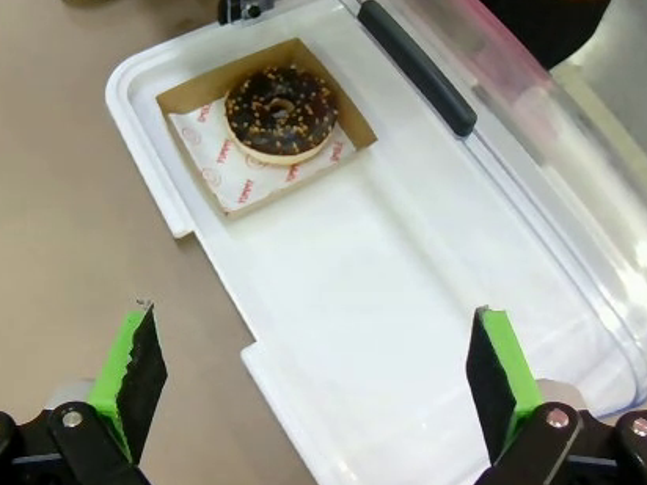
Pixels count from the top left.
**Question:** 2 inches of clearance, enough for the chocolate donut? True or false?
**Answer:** false

